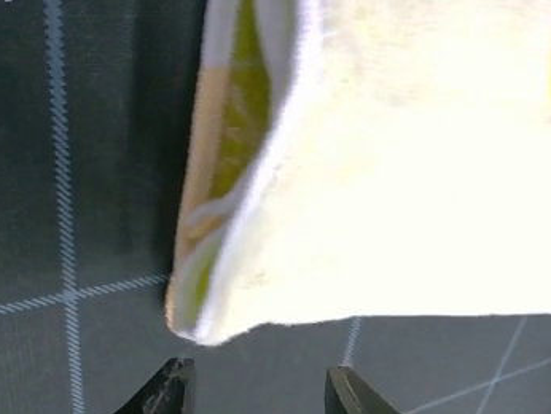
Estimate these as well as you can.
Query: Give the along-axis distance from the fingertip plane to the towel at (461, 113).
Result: 5.5 cm.
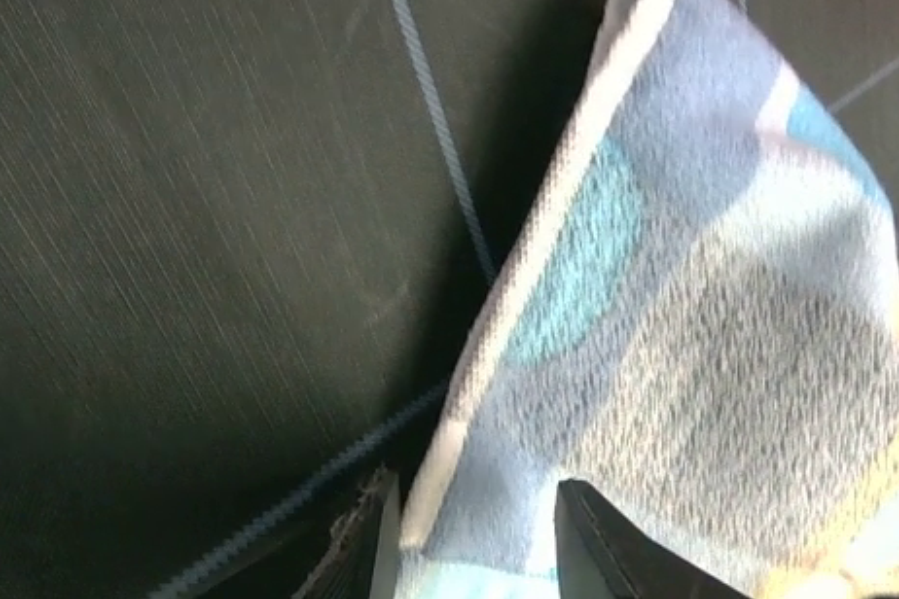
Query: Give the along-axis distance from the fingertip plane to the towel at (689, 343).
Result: 2.8 cm.
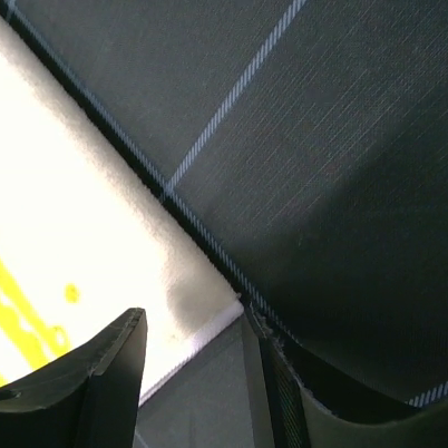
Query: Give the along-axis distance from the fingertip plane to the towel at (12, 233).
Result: 7.3 cm.
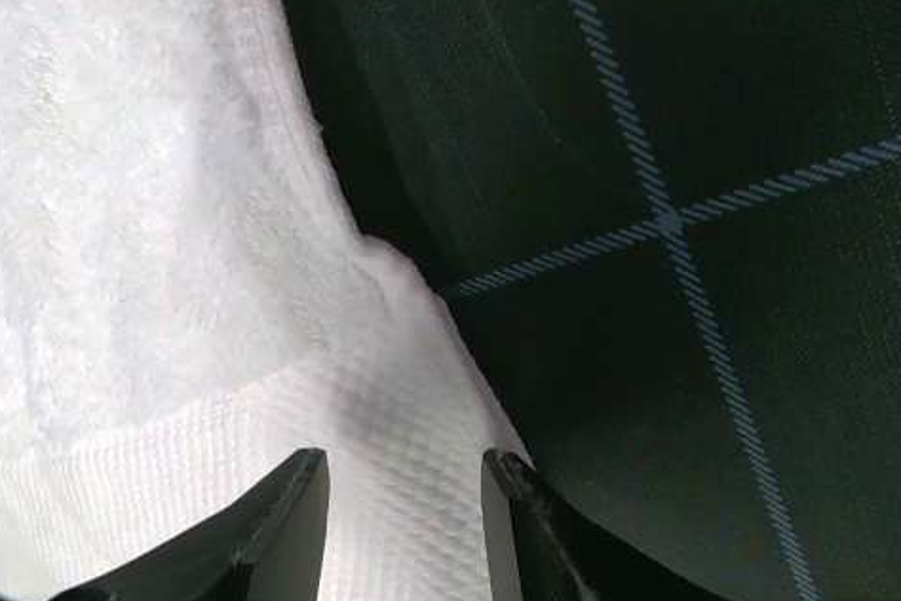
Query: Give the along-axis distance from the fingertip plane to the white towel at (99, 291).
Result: 4.4 cm.
